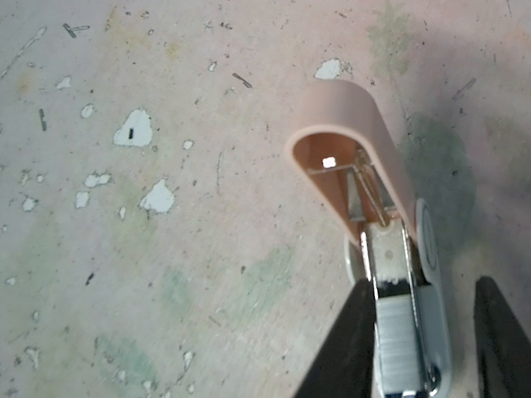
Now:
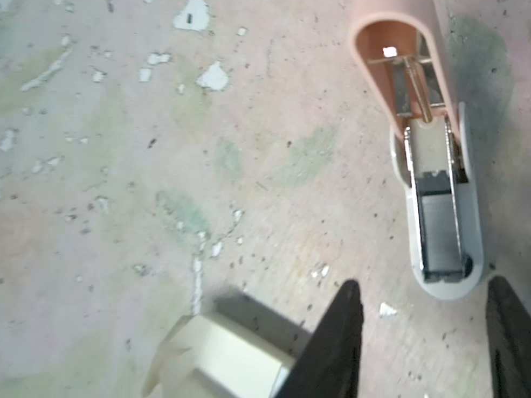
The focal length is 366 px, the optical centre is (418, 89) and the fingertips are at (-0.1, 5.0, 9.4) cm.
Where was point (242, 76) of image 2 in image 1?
[189, 195]
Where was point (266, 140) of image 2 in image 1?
[217, 267]
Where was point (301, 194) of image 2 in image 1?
[258, 327]
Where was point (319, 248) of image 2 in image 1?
[281, 390]
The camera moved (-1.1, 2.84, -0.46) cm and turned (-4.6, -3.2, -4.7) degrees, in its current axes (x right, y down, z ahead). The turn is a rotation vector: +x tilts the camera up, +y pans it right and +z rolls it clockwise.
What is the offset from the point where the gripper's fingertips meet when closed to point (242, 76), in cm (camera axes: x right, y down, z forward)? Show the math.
Match in image 1: (189, 195)
Lens distortion: small, but non-square pixels can throw off triangulation
Estimated depth ≈ 17.5 cm
Right of the camera = (x - centre x) * depth / focal length = (242 - 418) * 17.5 / 366 = -8.4 cm
Down from the camera = (y - centre y) * depth / focal length = (76 - 89) * 17.5 / 366 = -0.6 cm
Offset = (right, down, depth) - fingertips = (-8.4, -0.6, 17.5) - (-0.1, 5.0, 9.4) = (-8.3, -5.6, 8.1) cm
Would the fingertips close on that exact spot? no
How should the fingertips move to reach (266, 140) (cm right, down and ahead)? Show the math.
Match in image 1: (217, 267)
Lens distortion: small, but non-square pixels can throw off triangulation
Estimated depth ≈ 16.7 cm
Right of the camera = (x - centre x) * depth / focal length = (266 - 418) * 16.7 / 366 = -6.9 cm
Down from the camera = (y - centre y) * depth / focal length = (140 - 89) * 16.7 / 366 = 2.3 cm
Offset = (right, down, depth) - fingertips = (-6.9, 2.3, 16.7) - (-0.1, 5.0, 9.4) = (-6.8, -2.7, 7.3) cm
Would the fingertips close on that exact spot? no
